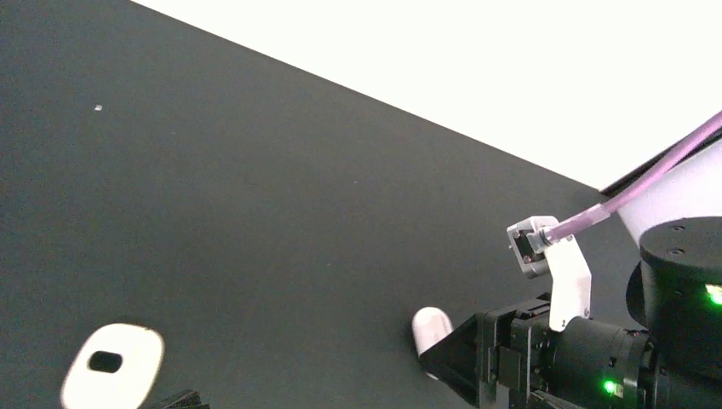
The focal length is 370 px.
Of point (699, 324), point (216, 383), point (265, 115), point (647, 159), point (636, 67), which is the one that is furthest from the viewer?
point (647, 159)

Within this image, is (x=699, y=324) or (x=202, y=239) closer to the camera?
(x=699, y=324)

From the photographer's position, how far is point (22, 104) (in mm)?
309

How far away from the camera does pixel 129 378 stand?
220 mm

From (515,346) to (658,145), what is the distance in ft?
2.472

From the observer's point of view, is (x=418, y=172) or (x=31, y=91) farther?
(x=418, y=172)

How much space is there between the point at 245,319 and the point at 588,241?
607mm

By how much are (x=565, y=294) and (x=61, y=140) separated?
0.404m

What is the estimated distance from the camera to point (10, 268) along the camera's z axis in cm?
24.1

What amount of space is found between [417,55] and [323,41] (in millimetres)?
141

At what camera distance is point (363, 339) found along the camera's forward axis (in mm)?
333

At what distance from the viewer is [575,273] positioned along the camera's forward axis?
0.242m

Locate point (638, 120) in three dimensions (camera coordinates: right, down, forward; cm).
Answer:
(51.2, -16.2, 68.5)

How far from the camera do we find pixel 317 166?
43.2 centimetres

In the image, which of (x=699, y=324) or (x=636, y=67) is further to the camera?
(x=636, y=67)

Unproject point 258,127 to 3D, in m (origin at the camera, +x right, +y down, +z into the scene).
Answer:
(-0.120, -0.091, 0.422)

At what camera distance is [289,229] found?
0.363 m

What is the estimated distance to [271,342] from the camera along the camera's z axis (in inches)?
11.56

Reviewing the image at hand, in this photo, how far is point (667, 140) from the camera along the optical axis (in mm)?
733

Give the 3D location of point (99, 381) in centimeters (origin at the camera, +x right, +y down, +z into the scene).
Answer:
(-15.4, 10.1, 21.2)

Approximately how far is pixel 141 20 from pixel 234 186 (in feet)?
0.836

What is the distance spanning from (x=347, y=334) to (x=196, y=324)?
0.126 meters

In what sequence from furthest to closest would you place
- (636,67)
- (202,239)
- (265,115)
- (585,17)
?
(636,67), (585,17), (265,115), (202,239)
